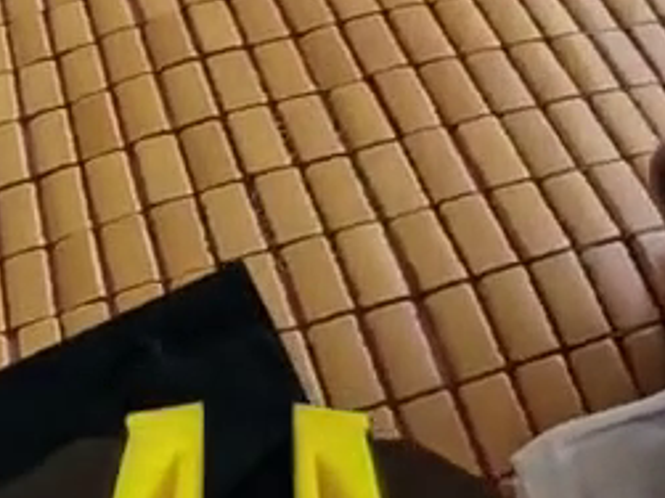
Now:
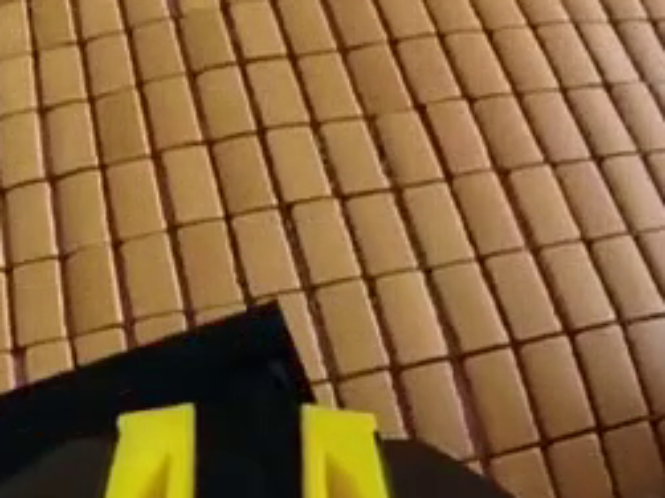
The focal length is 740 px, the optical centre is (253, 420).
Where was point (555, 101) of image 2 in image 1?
[498, 59]
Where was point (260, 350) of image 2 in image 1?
[234, 312]
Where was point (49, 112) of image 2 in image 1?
[30, 120]
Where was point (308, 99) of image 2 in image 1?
[265, 82]
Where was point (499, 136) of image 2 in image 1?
[446, 95]
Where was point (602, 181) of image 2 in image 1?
[548, 124]
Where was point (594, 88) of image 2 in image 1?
[535, 43]
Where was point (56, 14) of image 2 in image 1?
[32, 34]
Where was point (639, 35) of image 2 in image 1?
out of view
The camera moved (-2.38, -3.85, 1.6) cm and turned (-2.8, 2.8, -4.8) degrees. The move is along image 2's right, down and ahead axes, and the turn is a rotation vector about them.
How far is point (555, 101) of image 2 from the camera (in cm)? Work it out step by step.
Same point in image 1: (498, 59)
Lens distortion: too large to triangulate
Estimated depth: about 34.0 cm
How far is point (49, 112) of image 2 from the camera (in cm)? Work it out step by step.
Same point in image 1: (30, 120)
Lens distortion: too large to triangulate
Estimated depth: about 35.7 cm
